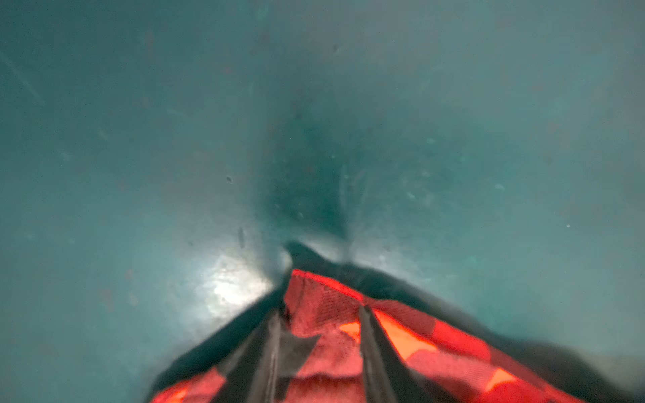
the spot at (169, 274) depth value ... 0.098 meters
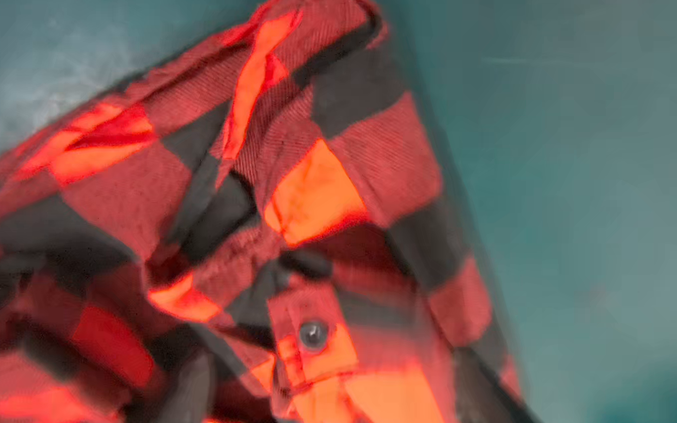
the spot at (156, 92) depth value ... 0.109 meters
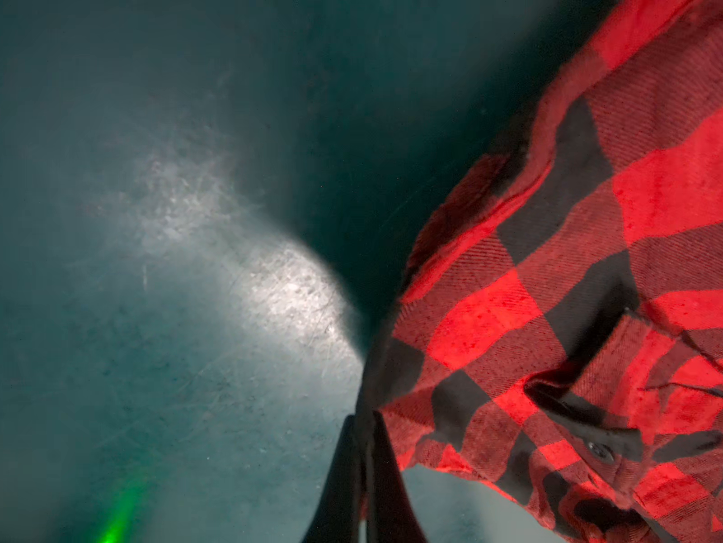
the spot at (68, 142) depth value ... 0.073 meters
